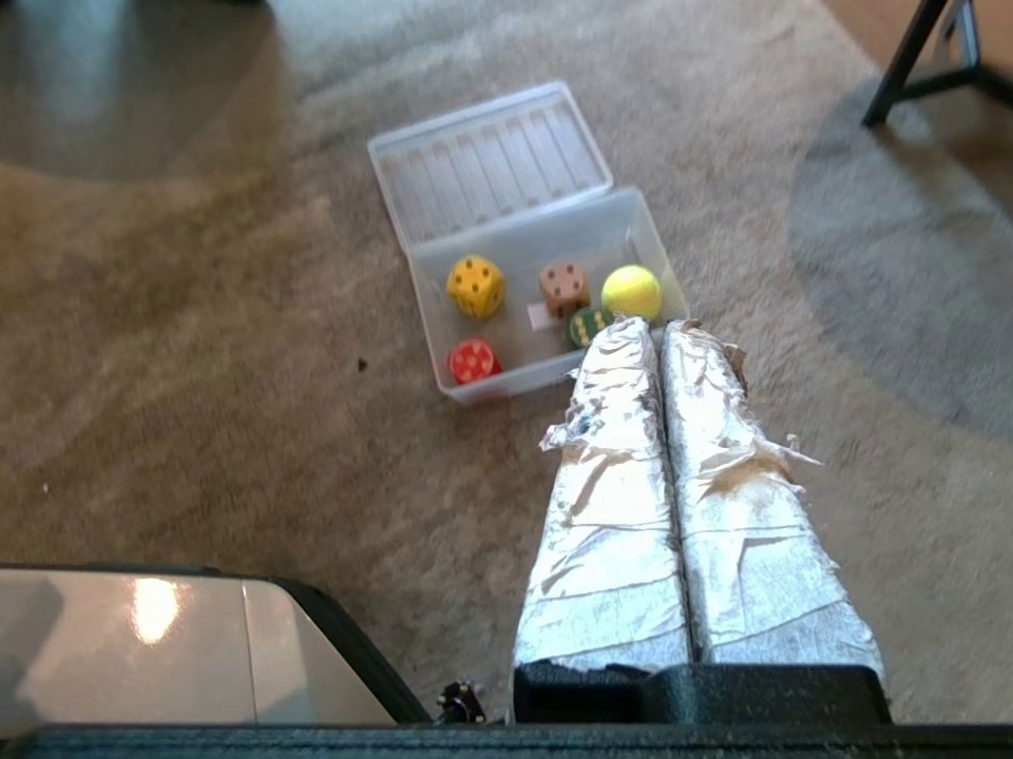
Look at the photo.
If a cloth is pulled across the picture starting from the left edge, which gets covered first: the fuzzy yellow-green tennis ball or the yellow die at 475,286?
The yellow die
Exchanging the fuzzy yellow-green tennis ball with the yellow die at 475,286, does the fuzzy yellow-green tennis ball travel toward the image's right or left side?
Left
